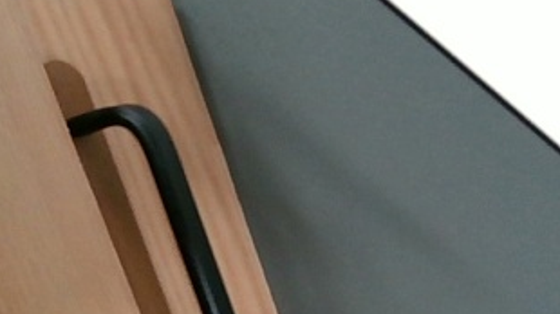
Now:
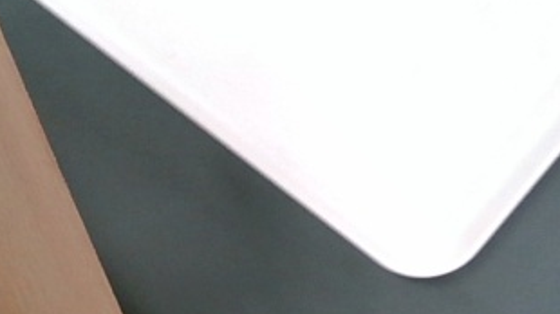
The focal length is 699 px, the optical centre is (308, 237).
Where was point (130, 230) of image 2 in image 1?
[319, 144]
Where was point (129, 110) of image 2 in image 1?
[332, 9]
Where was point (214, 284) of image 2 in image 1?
[408, 209]
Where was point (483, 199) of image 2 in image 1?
out of view
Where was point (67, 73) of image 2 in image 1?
out of view
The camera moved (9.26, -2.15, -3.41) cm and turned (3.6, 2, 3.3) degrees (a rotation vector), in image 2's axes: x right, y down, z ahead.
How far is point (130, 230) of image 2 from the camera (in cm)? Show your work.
Match in image 1: (319, 144)
Lens distortion: small
Corrected for the turn = (319, 144) rotated by (-3.6, -2, -3.3) degrees = (291, 189)
Shift in x = 291 - 130 = 161 px
Pixels from centre = 291 - 308 = -17 px
Depth = (focal length · move right - pixels from centre · move ahead) / shift = (699 · 9.26 - (-17) · (-3.41)) / 161 = (6472.74 - 57.97) / 161 = 6414.77 / 161 = 39.8 cm
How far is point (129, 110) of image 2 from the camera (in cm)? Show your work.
Match in image 1: (332, 9)
Lens distortion: small
Corrected for the turn = (332, 9) rotated by (-3.6, -2, -3.3) degrees = (296, 56)
Shift in x = 296 - 129 = 167 px
Pixels from centre = 296 - 308 = -12 px
Depth = (focal length · move right - pixels from centre · move ahead) / shift = (699 · 9.26 - (-12) · (-3.41)) / 167 = (6472.74 - 40.92) / 167 = 6431.82 / 167 = 38.5 cm
